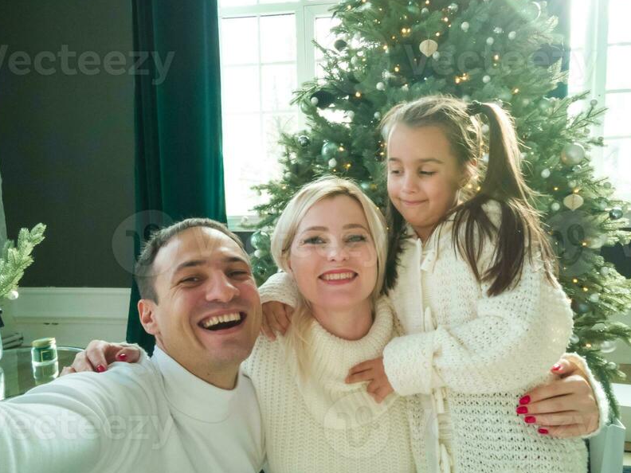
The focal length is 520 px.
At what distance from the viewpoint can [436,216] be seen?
130 cm

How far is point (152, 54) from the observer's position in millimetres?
3474

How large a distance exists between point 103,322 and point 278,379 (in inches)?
121

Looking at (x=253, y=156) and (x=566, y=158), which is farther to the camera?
(x=253, y=156)

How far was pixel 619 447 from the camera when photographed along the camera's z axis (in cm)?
173

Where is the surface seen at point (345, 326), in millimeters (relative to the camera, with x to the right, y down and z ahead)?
(70, 207, 1172)

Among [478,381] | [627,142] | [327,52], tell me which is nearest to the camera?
[478,381]

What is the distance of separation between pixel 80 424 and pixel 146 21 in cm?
328

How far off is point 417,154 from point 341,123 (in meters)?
0.84

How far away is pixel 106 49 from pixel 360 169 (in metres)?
2.53

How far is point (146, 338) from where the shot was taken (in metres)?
3.37

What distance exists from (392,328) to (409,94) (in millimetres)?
930

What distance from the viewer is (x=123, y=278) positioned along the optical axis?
376 cm

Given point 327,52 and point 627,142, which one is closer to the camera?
point 327,52

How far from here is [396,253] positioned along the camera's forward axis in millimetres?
1357

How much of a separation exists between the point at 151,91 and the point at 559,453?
3.21 m

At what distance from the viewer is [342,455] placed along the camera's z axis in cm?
104

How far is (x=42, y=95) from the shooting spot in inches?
150

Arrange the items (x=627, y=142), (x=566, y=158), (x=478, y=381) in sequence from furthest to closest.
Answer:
(x=627, y=142) > (x=566, y=158) > (x=478, y=381)

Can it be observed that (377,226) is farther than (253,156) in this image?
No

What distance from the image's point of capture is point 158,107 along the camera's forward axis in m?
3.42

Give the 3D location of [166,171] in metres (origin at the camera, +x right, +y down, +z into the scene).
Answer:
(-0.93, -0.40, 3.41)

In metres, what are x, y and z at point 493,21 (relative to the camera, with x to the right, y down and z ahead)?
(0.63, -0.76, 1.86)
